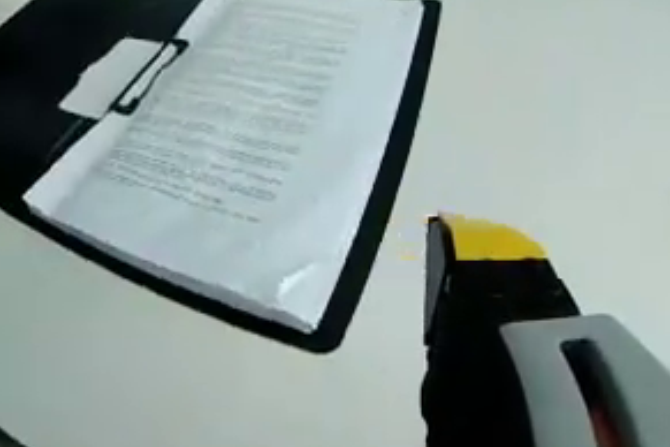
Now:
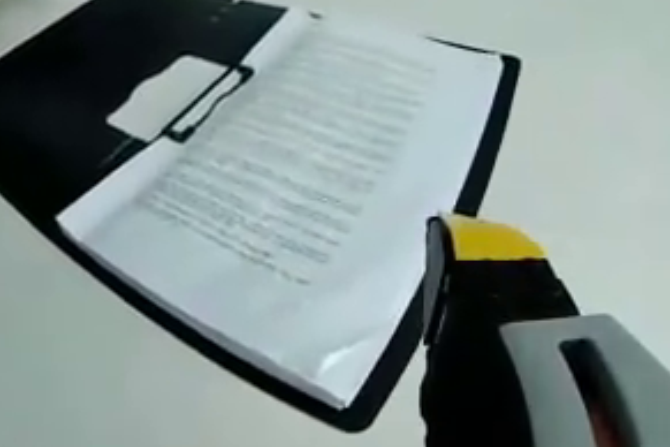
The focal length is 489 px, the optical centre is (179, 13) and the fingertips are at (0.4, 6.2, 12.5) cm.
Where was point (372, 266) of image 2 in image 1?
[316, 199]
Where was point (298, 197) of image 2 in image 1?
[240, 146]
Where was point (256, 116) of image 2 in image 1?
[194, 81]
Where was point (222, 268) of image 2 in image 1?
[178, 218]
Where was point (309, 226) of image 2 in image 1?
[253, 170]
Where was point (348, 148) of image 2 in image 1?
[282, 97]
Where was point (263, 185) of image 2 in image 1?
[207, 140]
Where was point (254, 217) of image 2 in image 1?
[202, 169]
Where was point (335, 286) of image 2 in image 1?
[283, 220]
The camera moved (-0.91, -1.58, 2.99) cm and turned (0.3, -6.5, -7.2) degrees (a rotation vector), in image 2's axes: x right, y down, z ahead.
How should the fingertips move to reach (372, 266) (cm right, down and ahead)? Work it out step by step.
In image 1: (316, 199)
Lens distortion: too large to triangulate
Estimated depth ~ 22.3 cm
Right of the camera ~ 10.4 cm
Down from the camera ~ 13.7 cm
Offset = (right, down, depth) - fingertips = (10.4, 13.7, 22.3) - (0.4, 6.2, 12.5) = (10.0, 7.5, 9.8) cm
Is that point where the fingertips would close? no
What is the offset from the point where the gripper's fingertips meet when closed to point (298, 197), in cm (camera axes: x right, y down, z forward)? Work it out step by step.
In image 1: (240, 146)
Lens distortion: too large to triangulate
Estimated depth ~ 28.1 cm
Right of the camera ~ 7.4 cm
Down from the camera ~ 11.4 cm
Offset = (right, down, depth) - fingertips = (7.4, 11.4, 28.1) - (0.4, 6.2, 12.5) = (7.0, 5.2, 15.6) cm
Is that point where the fingertips would close? no
